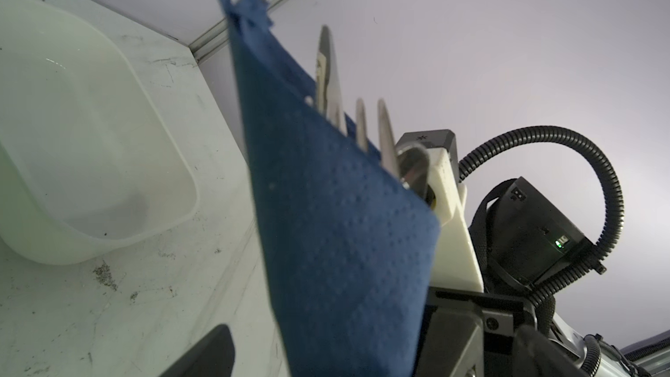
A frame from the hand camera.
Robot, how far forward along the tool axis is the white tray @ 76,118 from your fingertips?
Measured along the approach axis, the fingertips are short of the white tray @ 76,118 by 28.0 centimetres.

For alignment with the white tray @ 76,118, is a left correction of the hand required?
Yes

